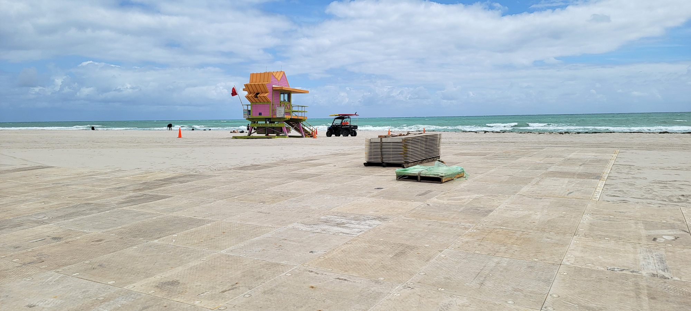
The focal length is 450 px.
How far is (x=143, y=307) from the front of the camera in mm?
3572

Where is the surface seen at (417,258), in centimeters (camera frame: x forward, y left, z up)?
(470, -76, -108)

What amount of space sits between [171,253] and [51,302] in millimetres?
1398

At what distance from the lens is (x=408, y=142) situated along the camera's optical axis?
41.2ft

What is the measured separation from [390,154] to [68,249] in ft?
29.4

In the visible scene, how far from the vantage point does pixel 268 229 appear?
19.8ft

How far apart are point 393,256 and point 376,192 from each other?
156 inches

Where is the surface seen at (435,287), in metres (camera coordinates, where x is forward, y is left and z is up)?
(3.90, -0.79, -1.16)

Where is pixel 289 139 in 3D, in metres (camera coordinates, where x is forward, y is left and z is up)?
(34.03, 4.27, 1.23)

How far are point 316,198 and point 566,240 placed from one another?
4.30 metres

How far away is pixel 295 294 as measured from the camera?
3.79 m

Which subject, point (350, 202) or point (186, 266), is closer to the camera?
point (186, 266)

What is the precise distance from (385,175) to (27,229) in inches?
292

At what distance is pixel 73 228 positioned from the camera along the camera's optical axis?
6.18m

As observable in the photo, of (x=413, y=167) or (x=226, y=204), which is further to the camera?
(x=413, y=167)

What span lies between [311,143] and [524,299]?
24.9 metres

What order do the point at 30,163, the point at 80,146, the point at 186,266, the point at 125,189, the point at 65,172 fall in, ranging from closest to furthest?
1. the point at 186,266
2. the point at 125,189
3. the point at 65,172
4. the point at 30,163
5. the point at 80,146

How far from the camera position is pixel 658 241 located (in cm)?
524

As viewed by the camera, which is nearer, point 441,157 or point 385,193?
point 385,193

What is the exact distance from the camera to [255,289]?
3.90 meters

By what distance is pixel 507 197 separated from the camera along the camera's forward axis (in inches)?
317

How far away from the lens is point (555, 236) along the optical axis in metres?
5.50

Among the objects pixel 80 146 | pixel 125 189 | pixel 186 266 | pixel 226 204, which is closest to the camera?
pixel 186 266
